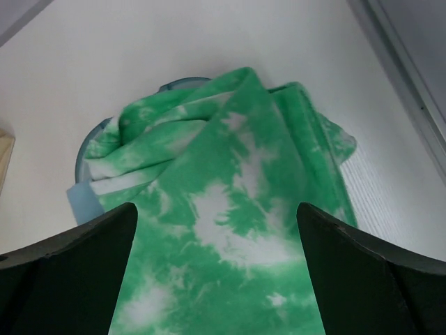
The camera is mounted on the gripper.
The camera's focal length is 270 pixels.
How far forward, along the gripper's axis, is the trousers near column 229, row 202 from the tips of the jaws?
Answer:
48 millimeters
